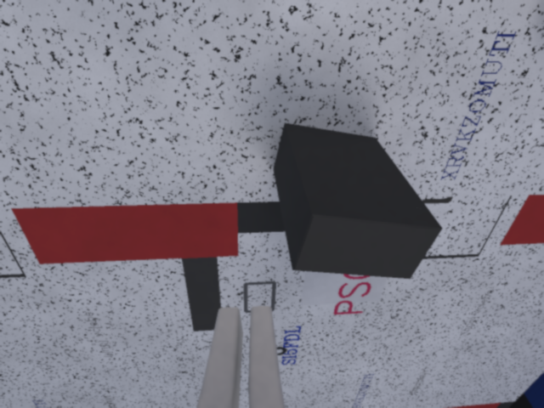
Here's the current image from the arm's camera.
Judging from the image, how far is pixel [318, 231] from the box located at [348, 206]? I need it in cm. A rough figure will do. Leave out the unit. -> 2
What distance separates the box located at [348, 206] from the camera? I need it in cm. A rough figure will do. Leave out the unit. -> 16
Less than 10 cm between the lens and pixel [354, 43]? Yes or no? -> no
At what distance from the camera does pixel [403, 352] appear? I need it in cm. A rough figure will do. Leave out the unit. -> 41
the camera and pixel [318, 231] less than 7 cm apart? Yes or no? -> no
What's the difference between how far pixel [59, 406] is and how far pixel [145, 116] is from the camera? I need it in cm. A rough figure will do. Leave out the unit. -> 20
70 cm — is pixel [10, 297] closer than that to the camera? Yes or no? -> yes
